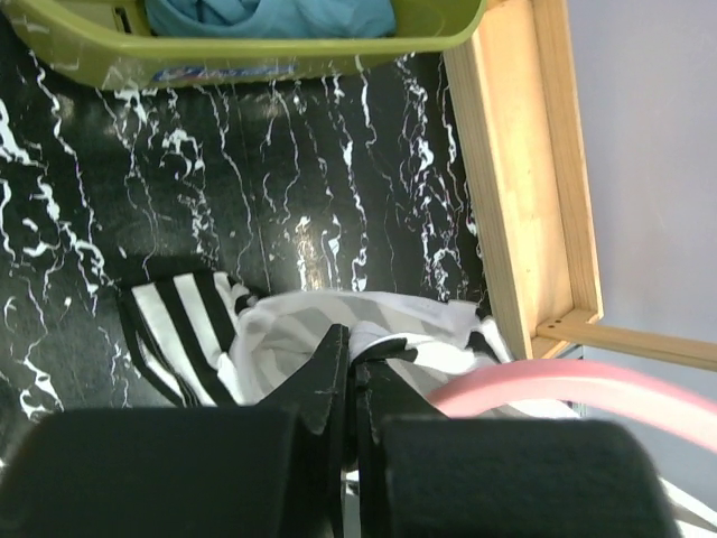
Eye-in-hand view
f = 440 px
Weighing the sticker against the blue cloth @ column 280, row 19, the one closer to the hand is the sticker.
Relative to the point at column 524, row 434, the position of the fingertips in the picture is higher.
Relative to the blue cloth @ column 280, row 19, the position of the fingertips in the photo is lower.
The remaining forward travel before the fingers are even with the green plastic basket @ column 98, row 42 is 157 mm.
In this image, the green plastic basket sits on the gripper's left.
